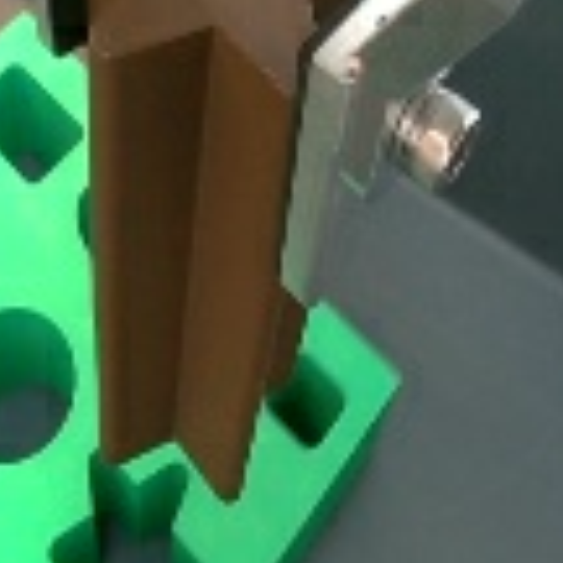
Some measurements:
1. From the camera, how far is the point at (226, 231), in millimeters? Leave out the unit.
144
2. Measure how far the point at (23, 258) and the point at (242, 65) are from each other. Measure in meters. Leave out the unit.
0.236
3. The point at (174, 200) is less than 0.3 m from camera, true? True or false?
True.
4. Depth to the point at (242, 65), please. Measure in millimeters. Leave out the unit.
126
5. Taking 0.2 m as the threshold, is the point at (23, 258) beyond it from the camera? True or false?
True.
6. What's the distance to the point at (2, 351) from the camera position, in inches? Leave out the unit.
13.5
